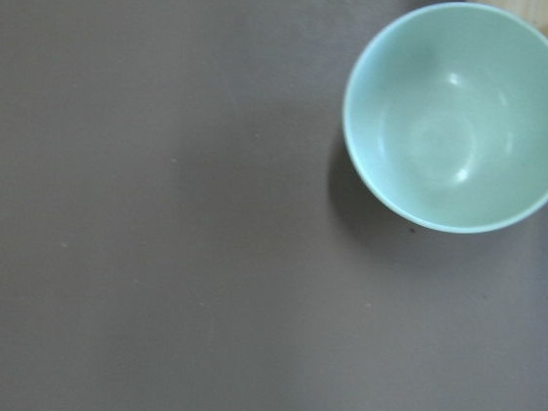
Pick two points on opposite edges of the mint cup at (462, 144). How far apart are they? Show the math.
True size ≈ 11.9 cm
Endpoints: (462, 3), (462, 232)
Size in pixels = 232 − 3 = 229 px
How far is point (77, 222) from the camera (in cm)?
30.6
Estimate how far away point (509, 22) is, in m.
0.238
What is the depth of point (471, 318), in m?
0.301
